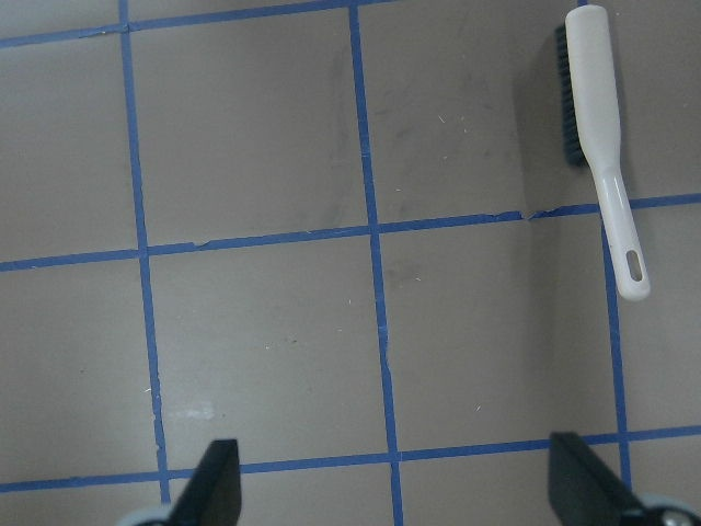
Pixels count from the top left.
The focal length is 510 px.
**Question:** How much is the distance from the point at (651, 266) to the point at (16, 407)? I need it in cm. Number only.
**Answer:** 68.2

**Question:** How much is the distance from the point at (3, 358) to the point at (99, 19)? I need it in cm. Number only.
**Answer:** 37.5

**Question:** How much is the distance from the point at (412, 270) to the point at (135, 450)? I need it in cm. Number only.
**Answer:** 35.0

